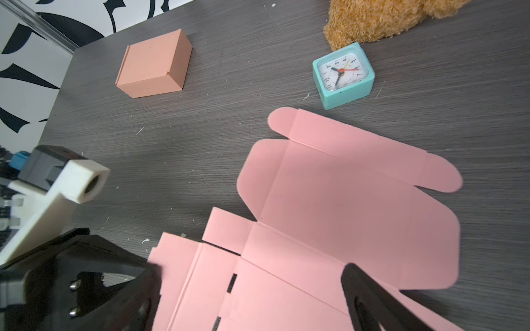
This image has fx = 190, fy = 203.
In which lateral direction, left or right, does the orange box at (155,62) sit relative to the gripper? left
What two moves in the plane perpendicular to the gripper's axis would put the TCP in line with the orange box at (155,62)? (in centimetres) left 18.8, then up 9.6
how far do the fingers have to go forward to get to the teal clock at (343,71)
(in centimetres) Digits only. 19.5
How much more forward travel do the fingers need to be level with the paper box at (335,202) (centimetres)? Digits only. 11.5
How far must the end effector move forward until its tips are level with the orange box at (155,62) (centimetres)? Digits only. 35.7
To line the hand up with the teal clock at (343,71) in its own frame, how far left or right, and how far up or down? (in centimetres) right 11.6, then up 8.3
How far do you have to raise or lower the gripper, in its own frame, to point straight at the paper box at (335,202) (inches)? down 1.8
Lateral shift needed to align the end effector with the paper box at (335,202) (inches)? right 3.9
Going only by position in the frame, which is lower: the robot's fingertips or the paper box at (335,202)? the robot's fingertips
